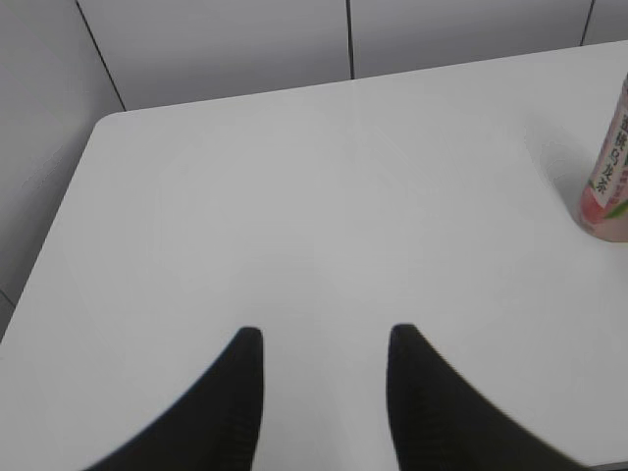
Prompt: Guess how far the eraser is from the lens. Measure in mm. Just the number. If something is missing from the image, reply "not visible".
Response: not visible

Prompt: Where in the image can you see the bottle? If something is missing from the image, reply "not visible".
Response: (607, 187)

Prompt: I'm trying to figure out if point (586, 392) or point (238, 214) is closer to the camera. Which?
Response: point (586, 392)

